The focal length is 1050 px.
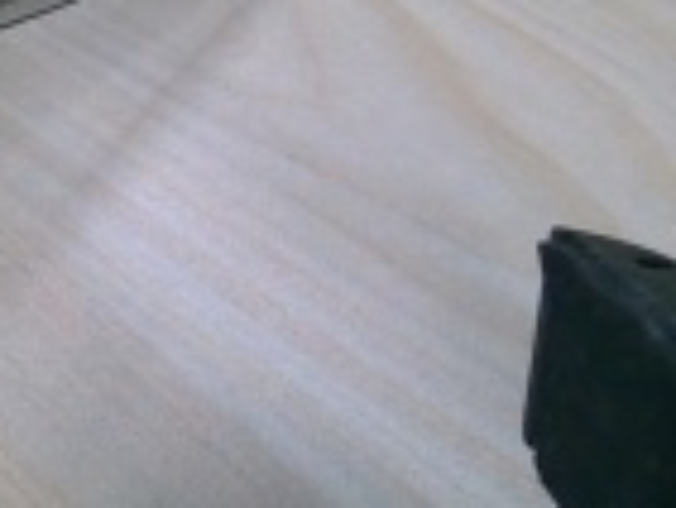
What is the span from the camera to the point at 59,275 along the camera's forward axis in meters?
0.145

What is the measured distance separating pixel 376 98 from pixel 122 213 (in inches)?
1.72

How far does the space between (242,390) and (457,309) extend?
0.103 feet

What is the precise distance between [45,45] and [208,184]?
0.131 ft

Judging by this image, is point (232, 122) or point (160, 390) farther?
point (232, 122)

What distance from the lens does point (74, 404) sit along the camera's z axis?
0.444 feet

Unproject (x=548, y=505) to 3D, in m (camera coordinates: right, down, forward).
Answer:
(0.025, 0.030, 0.133)

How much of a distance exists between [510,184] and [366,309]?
30 millimetres

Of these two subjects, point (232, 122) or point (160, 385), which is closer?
point (160, 385)

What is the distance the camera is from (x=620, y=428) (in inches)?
3.48

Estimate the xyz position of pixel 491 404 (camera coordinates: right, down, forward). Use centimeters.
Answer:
(1.9, 1.9, 14.0)

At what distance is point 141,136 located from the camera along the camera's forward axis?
0.520ft

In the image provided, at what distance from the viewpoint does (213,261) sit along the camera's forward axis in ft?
0.485

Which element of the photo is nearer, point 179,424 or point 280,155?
point 179,424

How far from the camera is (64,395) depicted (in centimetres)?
13.6

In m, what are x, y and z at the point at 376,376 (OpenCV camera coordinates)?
(0.004, 0.016, 0.141)

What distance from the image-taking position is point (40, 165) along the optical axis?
0.507 ft

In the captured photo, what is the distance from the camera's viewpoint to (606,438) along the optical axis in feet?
0.297

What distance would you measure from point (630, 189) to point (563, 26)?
0.032 metres

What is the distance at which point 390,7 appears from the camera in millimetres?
175

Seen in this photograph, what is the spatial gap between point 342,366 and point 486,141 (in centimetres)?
4.4
